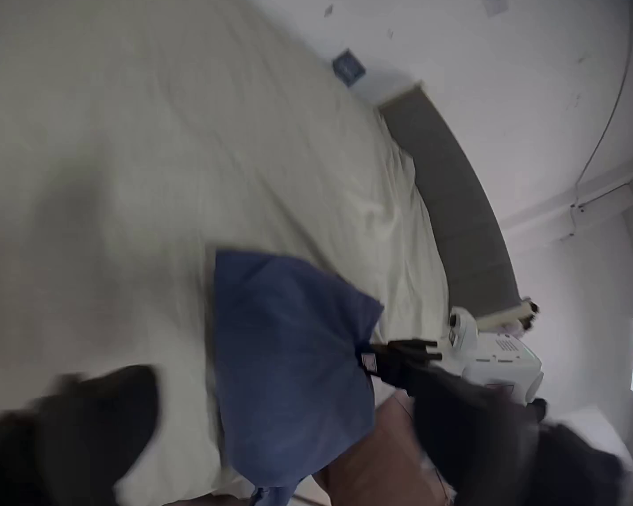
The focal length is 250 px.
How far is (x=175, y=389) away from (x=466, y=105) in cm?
195.9

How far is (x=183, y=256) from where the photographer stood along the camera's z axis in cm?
15.7

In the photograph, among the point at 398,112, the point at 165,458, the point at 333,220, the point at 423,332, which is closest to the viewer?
the point at 165,458

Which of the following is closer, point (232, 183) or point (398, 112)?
point (232, 183)

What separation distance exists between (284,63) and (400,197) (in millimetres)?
522

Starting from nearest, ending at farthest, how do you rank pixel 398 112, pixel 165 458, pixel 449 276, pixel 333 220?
pixel 165 458 < pixel 333 220 < pixel 449 276 < pixel 398 112

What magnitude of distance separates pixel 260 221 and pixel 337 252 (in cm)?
14.0

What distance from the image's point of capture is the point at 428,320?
2.143ft

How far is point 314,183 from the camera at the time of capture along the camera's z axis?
0.345 metres

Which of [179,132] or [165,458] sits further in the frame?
[179,132]

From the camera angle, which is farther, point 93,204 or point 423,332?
point 423,332

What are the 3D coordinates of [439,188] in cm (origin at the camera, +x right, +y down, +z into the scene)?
(51.2, -26.5, 94.3)

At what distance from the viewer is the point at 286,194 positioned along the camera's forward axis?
281 millimetres

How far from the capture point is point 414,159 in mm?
1023

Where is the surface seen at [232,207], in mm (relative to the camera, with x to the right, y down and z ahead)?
(-73, -41, 209)

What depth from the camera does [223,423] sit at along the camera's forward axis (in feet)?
0.460

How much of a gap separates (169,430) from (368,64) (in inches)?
55.70

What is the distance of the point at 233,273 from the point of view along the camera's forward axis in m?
0.180

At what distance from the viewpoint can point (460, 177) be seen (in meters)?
0.900

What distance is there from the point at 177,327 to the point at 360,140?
2.132ft

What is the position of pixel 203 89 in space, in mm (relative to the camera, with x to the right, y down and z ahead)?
(-118, -181, 218)

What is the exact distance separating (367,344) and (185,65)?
1.298 ft

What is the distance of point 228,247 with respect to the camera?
19.2 centimetres
